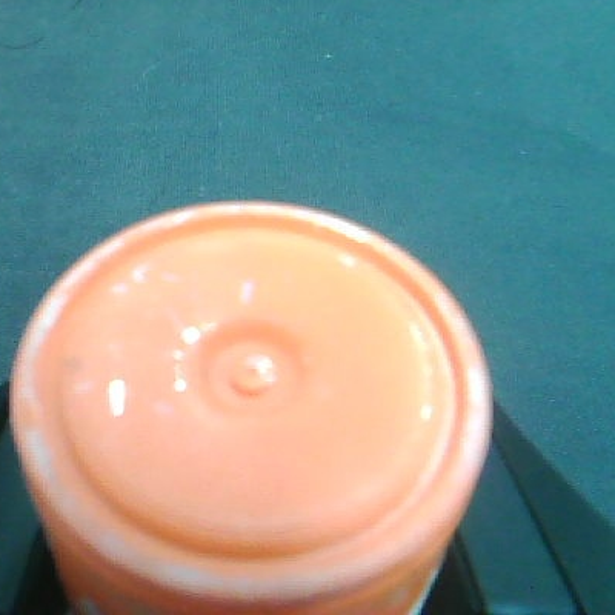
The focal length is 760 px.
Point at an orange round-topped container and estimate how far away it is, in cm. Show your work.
Location: (252, 388)
Edges: (13, 408), (489, 408)
Apparent size = 489 - 13 = 476 px
True size ≈ 4.9 cm
Depth = focal length × true size / apparent size = 760 × 4.9 / 476 = 7.8 cm
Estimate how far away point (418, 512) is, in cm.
7.0
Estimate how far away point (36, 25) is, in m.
0.648
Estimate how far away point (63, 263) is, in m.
0.474
